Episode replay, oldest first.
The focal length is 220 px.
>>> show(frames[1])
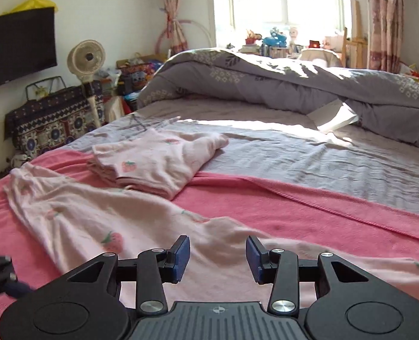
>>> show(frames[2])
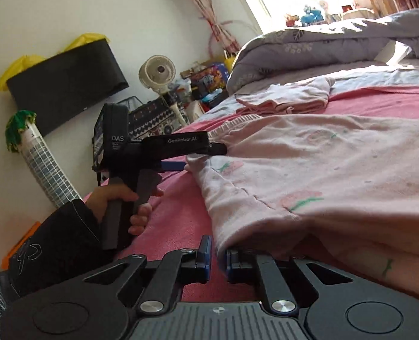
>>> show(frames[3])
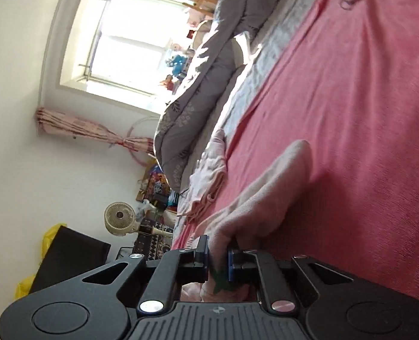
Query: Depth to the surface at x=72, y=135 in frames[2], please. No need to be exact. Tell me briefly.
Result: Its depth is about 1399 mm.
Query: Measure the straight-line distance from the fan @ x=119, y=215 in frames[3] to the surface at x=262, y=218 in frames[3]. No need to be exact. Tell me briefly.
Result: Best guess: 1694 mm.
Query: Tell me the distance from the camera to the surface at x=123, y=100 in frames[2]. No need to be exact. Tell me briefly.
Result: I'd say 1682 mm.
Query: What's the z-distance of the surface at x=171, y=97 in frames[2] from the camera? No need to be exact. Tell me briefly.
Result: 1683 mm from the camera.
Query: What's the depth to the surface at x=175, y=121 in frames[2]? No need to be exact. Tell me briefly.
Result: 1779 mm.
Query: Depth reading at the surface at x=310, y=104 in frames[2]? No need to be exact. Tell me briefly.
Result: Approximately 399 mm.
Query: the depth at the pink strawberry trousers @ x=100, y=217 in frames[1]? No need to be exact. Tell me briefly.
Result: It's 267 mm away.
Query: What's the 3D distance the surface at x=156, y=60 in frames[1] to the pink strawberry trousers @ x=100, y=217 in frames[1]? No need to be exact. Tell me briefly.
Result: Roughly 2114 mm.
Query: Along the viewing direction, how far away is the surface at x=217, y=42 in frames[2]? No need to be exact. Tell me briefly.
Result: It's roughly 2436 mm from the lens.
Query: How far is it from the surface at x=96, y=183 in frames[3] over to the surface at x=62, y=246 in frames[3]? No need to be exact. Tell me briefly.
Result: Roughly 947 mm.
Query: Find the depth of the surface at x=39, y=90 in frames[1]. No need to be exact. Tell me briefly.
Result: Depth: 1098 mm.
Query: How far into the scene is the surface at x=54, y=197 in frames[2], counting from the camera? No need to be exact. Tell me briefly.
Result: Roughly 1058 mm.
